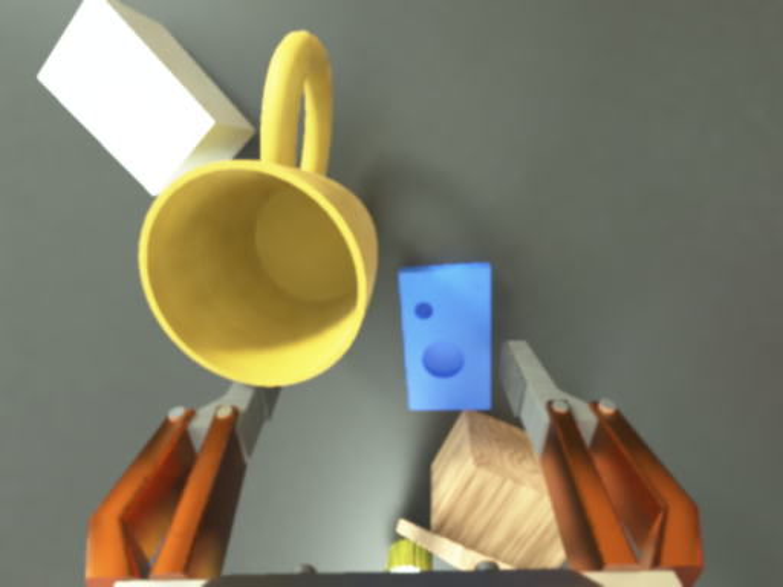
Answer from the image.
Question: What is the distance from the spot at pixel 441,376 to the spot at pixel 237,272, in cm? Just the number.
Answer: 11

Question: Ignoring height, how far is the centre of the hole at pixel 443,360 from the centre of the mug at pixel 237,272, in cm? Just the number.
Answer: 8

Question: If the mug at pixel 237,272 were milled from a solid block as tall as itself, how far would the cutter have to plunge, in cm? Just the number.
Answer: 6

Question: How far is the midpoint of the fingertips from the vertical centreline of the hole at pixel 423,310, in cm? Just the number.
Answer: 2

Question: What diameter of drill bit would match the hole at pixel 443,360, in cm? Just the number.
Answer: 2

